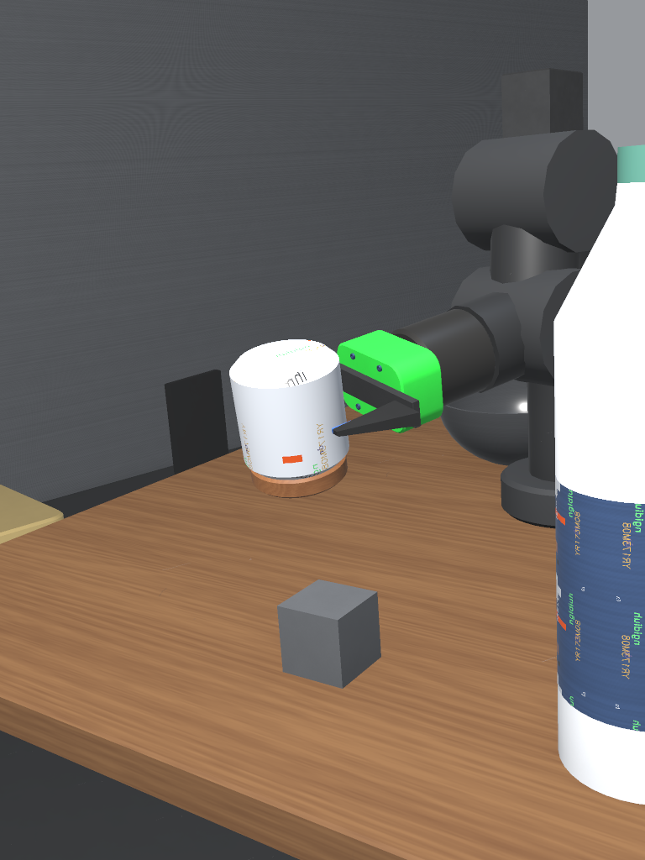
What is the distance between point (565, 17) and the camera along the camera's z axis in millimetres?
5461

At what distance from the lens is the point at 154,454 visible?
160.29 inches

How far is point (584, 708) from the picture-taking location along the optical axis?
482 millimetres

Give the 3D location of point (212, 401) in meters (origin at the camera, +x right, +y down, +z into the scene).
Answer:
(-0.403, -0.104, 3.573)

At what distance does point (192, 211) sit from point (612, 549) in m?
3.766

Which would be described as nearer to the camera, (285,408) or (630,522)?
(630,522)

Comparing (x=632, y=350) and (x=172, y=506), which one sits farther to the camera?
(x=172, y=506)

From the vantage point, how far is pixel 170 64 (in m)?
3.864

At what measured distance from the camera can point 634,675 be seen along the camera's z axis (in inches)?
18.08

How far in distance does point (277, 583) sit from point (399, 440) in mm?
425

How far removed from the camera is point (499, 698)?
579mm

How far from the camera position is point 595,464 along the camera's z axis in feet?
1.462

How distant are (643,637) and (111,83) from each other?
3.678 m

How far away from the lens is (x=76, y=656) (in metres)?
0.671

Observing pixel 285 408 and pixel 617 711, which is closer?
pixel 617 711

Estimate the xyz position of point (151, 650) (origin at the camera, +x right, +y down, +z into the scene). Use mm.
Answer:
(-118, 153, 671)

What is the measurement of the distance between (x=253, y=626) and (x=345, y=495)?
296 millimetres

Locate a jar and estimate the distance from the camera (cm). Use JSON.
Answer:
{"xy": [291, 416], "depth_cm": 65.6}
